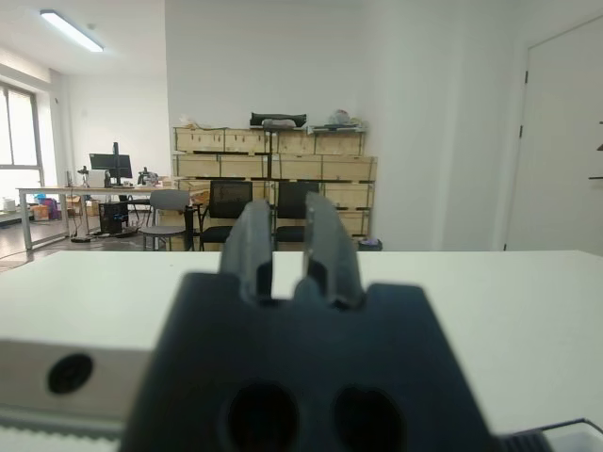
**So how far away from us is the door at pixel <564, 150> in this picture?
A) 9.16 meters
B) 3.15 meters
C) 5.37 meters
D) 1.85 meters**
D) 1.85 meters

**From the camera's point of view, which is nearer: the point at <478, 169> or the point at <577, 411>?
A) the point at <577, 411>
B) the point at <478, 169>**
A) the point at <577, 411>

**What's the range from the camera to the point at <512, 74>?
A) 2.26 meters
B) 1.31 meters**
A) 2.26 meters

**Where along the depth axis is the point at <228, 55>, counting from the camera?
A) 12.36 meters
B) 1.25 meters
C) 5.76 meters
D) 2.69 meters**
D) 2.69 meters

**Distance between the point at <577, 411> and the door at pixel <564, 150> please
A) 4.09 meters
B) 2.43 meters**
B) 2.43 meters

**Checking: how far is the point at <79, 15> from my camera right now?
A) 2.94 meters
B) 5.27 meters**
A) 2.94 meters

